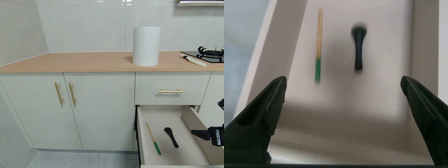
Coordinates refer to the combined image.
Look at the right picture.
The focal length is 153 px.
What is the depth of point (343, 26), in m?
0.462
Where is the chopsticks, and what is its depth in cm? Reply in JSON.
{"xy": [319, 46], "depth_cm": 46.3}
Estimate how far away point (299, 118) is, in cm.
41.6
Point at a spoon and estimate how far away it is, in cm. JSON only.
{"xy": [358, 46], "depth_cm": 44.4}
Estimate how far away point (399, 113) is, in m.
0.390
